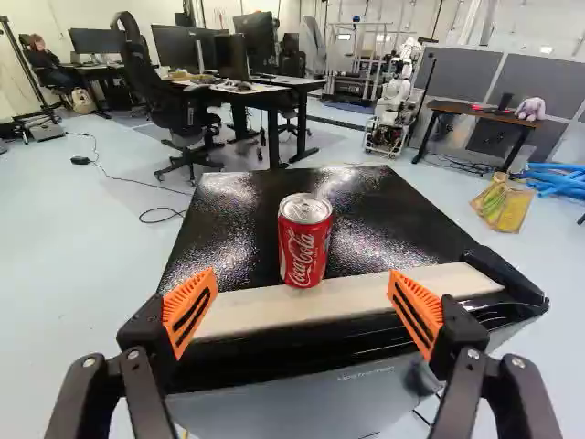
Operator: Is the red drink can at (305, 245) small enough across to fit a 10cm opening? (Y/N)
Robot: Y.
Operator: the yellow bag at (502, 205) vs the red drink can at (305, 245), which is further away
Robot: The yellow bag.
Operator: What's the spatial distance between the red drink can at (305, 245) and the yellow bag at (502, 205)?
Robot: 213.8cm.
